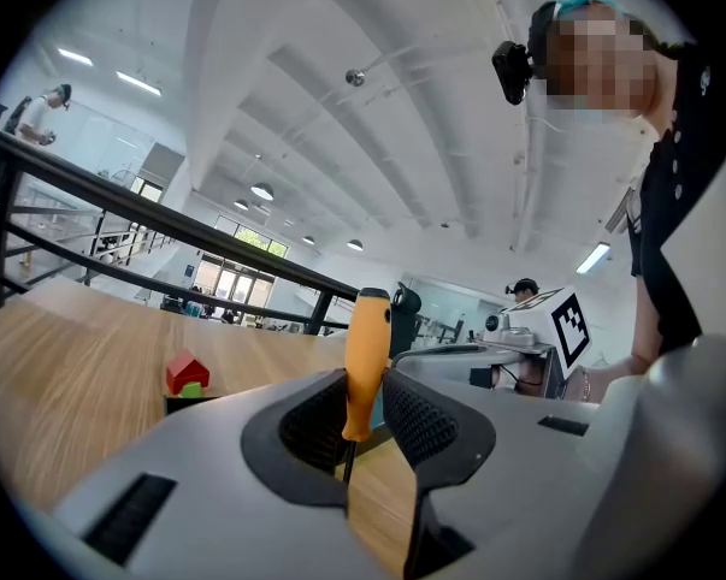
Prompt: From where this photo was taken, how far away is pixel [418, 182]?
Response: 347 cm

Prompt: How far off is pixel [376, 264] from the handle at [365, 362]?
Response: 600 cm

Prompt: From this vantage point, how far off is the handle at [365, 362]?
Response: 10 cm

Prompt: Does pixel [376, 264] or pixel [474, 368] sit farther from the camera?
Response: pixel [376, 264]

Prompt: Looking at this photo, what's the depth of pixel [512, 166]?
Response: 213 cm

